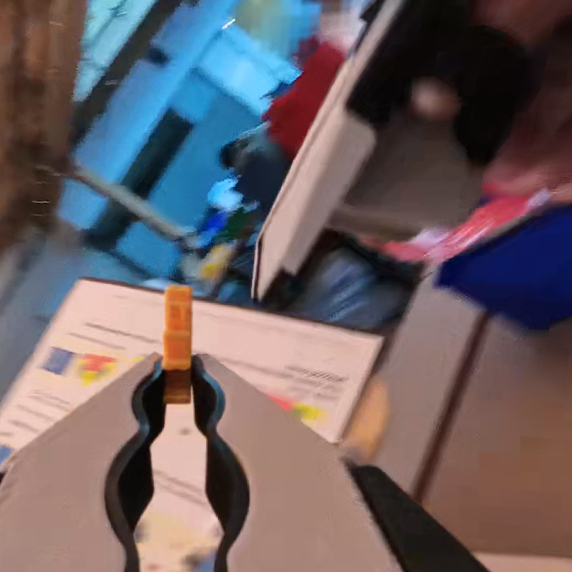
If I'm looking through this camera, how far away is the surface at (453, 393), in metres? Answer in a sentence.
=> In camera coordinates, the surface at (453, 393) has a depth of 0.608 metres.
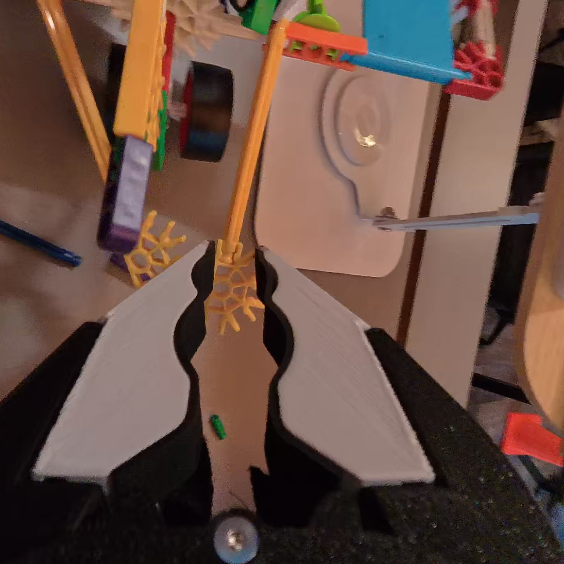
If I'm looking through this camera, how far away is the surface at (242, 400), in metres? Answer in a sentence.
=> In camera coordinates, the surface at (242, 400) has a depth of 0.273 metres.
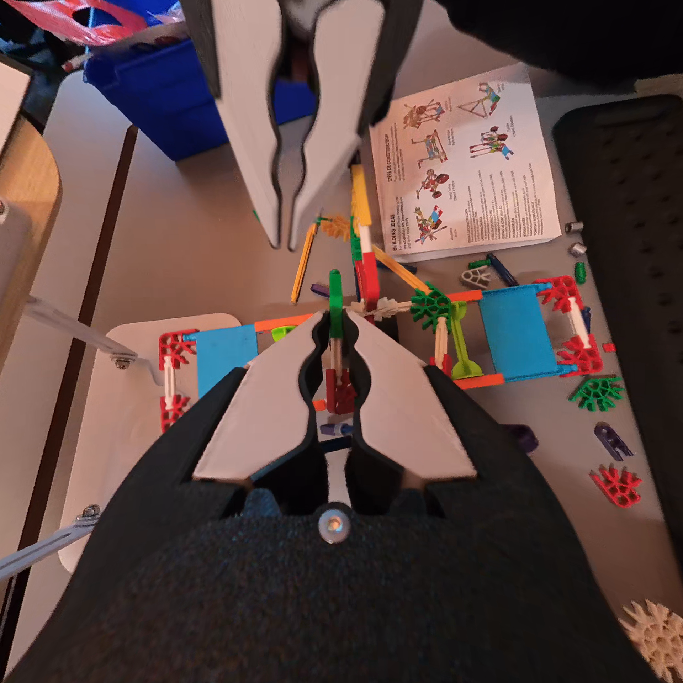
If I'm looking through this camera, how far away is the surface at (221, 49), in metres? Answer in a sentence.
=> In camera coordinates, the surface at (221, 49) has a depth of 0.110 metres.
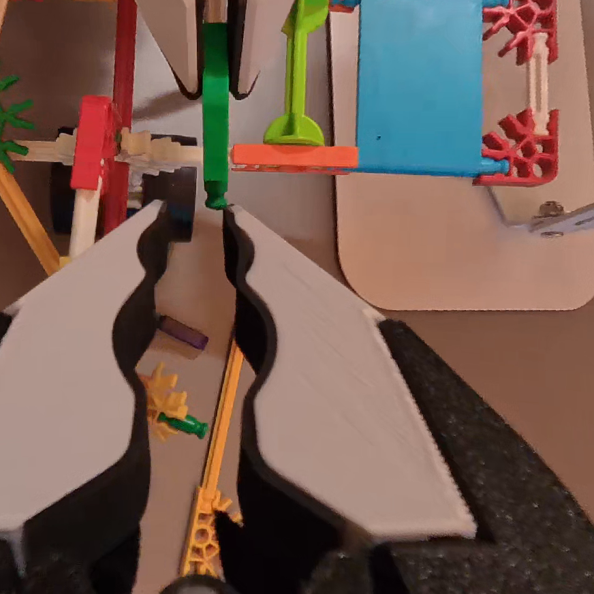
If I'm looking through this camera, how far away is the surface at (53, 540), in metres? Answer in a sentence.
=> In camera coordinates, the surface at (53, 540) has a depth of 0.061 metres.
